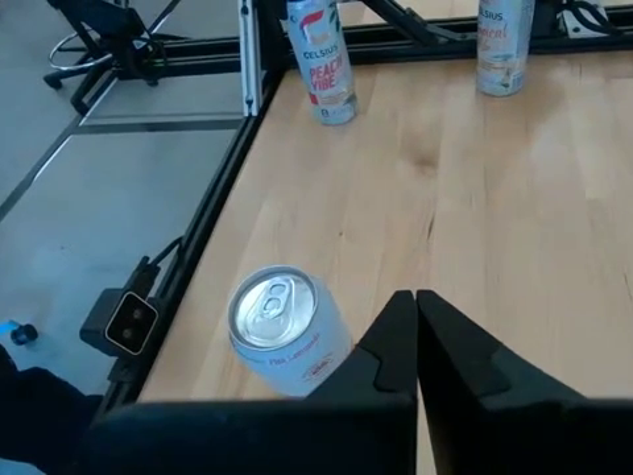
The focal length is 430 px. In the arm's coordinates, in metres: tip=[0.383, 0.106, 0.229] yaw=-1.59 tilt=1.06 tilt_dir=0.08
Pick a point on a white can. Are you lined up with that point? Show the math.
White can: pixel (499, 44)
Going straight down, the gripper lands: below the image
Gap right in the image ≈ 0.100 m
Gap up in the image ≈ 0.399 m
Image right, in the arm's axes = (cos(yaw), sin(yaw)) = (cos(-1.59), sin(-1.59)) = (-0.019, -1.000)
Image up, in the arm's axes = (-sin(yaw), cos(yaw)) = (1.000, -0.019)
Move = gap right * image right + gap up * image up = 0.100 * (-0.019, -1.000) + 0.399 * (1.000, -0.019) = (0.397, -0.108) m
Goal = tip + move = (0.383, 0.106) + (0.397, -0.108) = (0.780, -0.002) m
Distance to move = sqrt(0.397^2 + (-0.108)^2) = 0.411 m
Lined up (within 0.02 m)? 0.411 >= 0.02, so no
